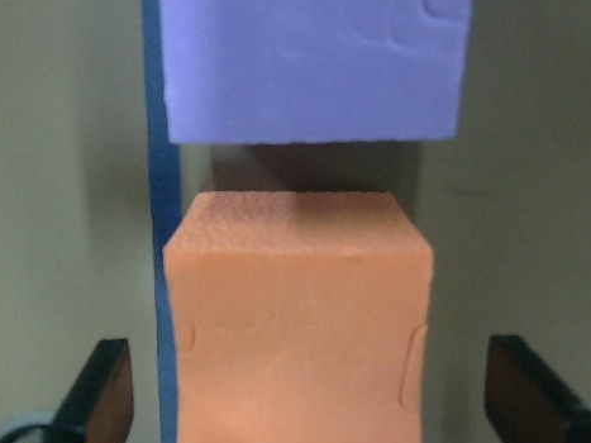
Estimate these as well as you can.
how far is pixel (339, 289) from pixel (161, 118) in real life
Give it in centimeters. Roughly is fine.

8 centimeters.

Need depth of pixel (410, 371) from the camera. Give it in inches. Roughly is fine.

5 inches.

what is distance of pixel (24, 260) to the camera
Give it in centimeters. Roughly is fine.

19 centimeters.

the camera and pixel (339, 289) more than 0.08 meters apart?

Yes.

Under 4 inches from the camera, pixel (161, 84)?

No.

